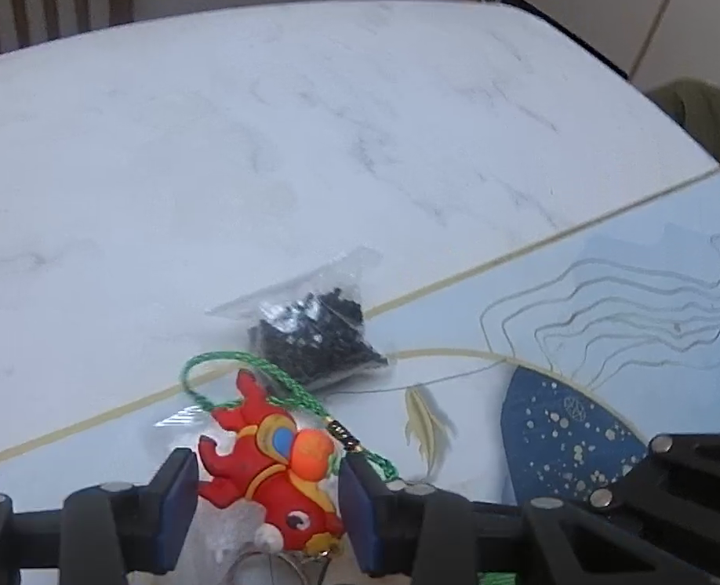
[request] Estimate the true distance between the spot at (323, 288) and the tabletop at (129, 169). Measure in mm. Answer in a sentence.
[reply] I'd say 131 millimetres.
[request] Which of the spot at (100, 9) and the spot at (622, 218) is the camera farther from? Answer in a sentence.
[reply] The spot at (100, 9) is more distant.
